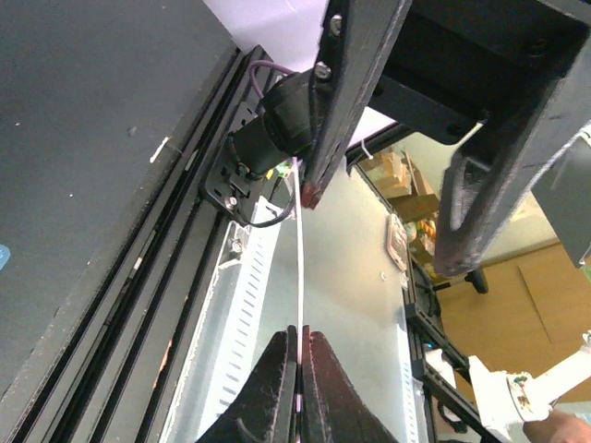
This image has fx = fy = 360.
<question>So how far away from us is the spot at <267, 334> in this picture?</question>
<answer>37.8cm</answer>
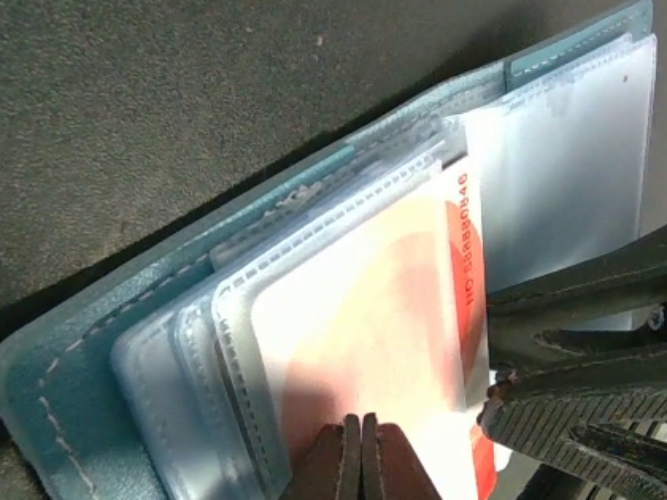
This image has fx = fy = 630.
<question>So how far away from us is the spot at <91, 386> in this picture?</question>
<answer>7.1cm</answer>
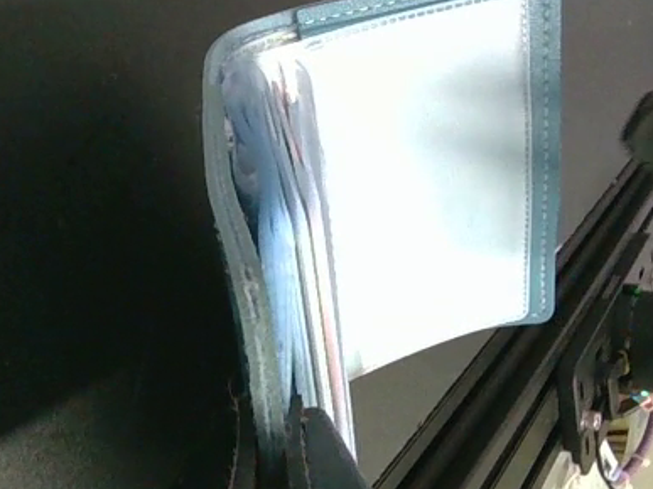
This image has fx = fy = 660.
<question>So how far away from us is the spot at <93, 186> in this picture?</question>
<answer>12.9cm</answer>
